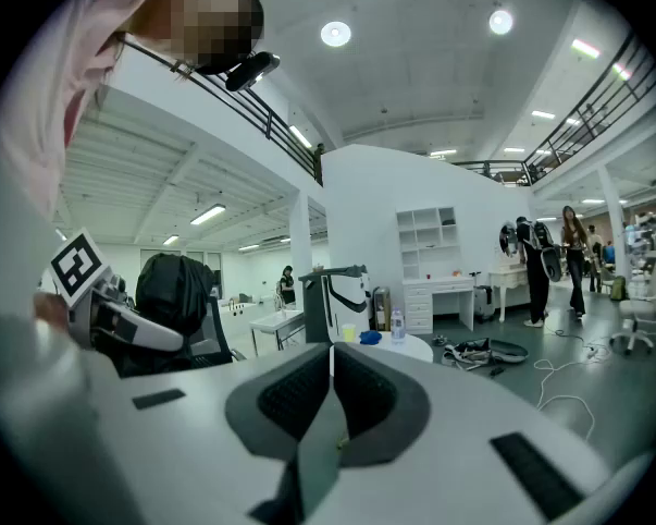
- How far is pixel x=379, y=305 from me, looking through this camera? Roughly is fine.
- About 2.2 metres.
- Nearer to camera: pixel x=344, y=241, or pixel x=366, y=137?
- Pixel x=344, y=241.
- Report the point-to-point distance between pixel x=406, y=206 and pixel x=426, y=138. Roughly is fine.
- About 5.3 metres.
